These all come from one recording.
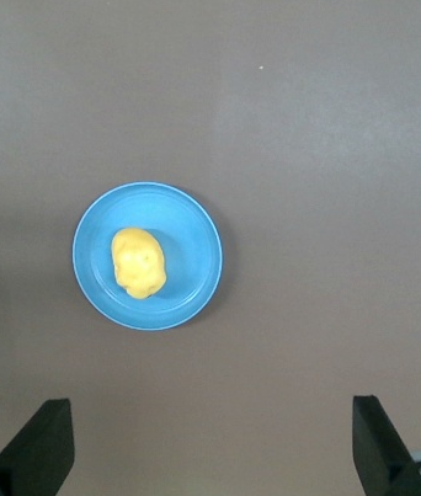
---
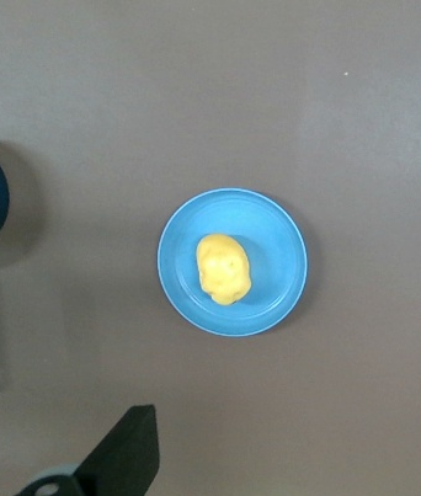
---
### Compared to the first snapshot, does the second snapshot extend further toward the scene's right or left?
left

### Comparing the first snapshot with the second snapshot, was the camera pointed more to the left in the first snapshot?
no

